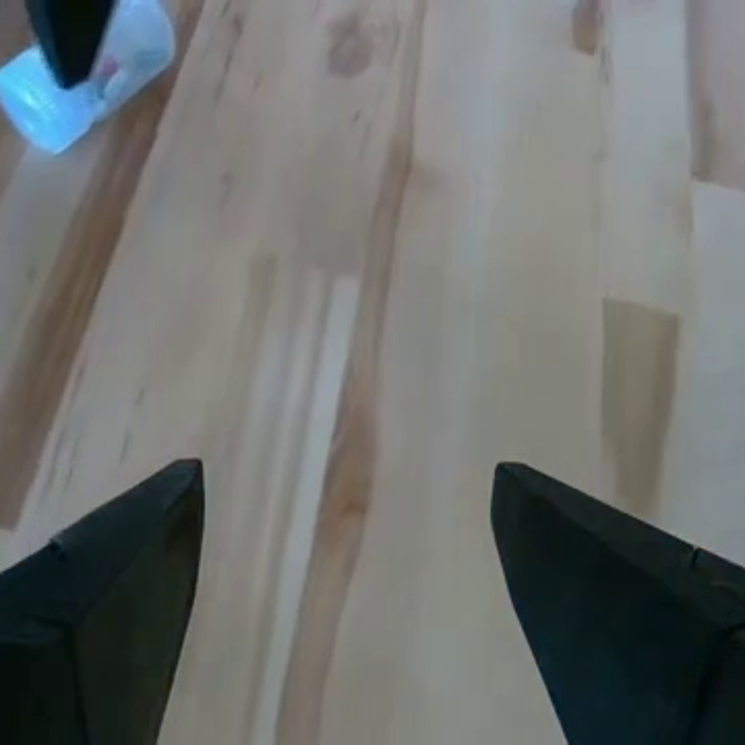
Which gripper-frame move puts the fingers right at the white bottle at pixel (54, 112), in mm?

left by 95 / up by 63 / forward by 151

